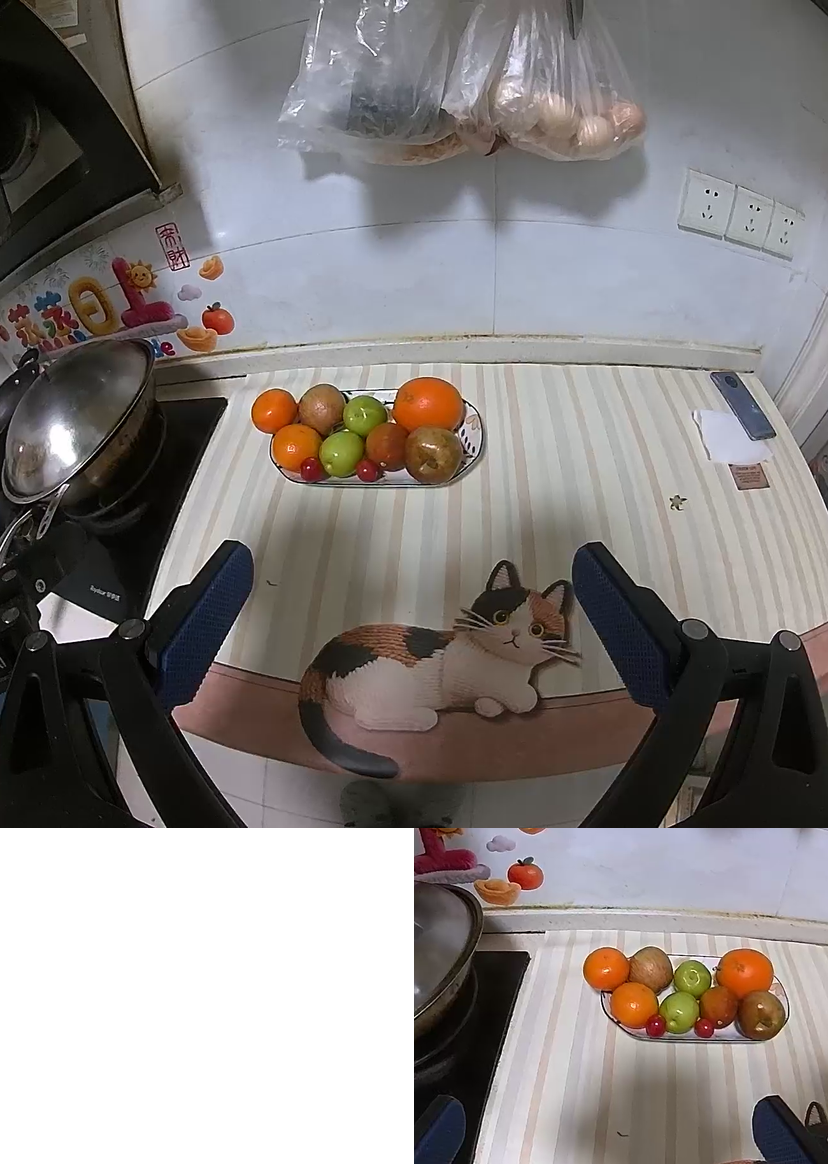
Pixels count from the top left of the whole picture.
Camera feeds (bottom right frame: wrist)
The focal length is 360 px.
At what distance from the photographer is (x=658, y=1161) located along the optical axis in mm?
366

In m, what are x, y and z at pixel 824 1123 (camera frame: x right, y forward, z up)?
(0.268, 0.384, -0.166)

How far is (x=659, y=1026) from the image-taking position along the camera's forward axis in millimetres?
433

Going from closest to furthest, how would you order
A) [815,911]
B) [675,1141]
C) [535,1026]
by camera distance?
[675,1141] < [535,1026] < [815,911]

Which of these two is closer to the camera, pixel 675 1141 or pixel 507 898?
pixel 675 1141

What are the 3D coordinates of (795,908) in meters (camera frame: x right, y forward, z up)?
(0.315, 0.568, 0.157)

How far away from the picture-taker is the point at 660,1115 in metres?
0.403

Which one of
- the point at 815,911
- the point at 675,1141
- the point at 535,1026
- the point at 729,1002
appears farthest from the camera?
the point at 815,911

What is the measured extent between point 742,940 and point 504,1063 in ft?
1.477

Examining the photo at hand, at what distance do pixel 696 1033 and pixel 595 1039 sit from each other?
13.6 cm

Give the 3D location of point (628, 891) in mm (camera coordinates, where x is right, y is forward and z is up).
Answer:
(14, 568, 174)

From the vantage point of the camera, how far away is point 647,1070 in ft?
1.454

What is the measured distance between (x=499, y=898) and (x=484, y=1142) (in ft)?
1.352

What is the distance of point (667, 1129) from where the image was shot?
1.283 feet

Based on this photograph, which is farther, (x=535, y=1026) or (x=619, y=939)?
(x=619, y=939)

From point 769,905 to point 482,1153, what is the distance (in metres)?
0.586

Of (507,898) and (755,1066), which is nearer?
(755,1066)

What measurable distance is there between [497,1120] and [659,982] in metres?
0.279

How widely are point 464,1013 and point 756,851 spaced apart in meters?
0.490

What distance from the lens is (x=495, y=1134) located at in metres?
0.381

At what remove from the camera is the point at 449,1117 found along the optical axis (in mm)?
95

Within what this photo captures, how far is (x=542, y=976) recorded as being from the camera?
549mm

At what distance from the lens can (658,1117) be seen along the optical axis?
0.401m
